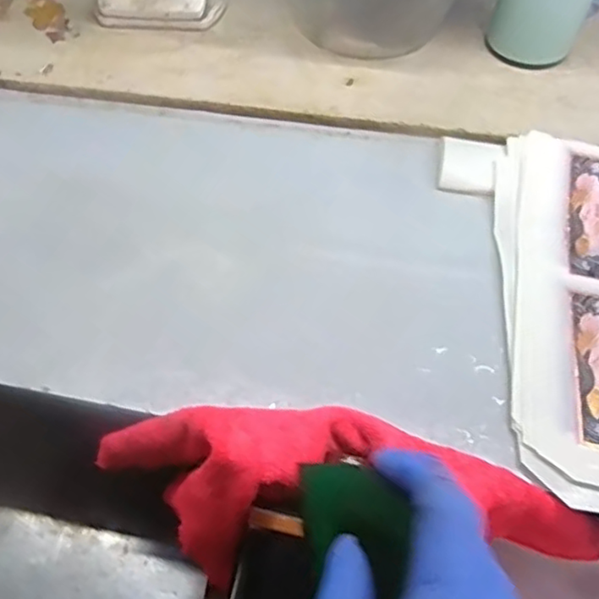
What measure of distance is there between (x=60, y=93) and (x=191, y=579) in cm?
36.7

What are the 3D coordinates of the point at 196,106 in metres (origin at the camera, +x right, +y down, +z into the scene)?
(-0.080, -0.147, 0.464)

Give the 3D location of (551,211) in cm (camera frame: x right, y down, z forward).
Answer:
(15.8, -5.7, 41.8)

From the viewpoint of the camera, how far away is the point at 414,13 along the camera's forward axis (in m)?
0.49

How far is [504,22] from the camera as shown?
489mm

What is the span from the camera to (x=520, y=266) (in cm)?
39.5

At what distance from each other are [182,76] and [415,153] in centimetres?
18.8

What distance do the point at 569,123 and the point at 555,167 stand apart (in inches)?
2.35

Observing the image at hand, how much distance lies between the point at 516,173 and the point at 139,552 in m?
0.35

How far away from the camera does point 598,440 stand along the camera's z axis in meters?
0.34

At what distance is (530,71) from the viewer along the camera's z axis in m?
0.50

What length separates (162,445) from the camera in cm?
32.8

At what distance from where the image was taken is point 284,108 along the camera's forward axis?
46.7 cm

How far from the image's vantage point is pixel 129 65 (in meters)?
0.48

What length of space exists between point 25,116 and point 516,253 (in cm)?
36.1

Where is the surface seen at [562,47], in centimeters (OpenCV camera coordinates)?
(19.7, -19.3, 49.8)

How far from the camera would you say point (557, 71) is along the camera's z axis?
50.1cm
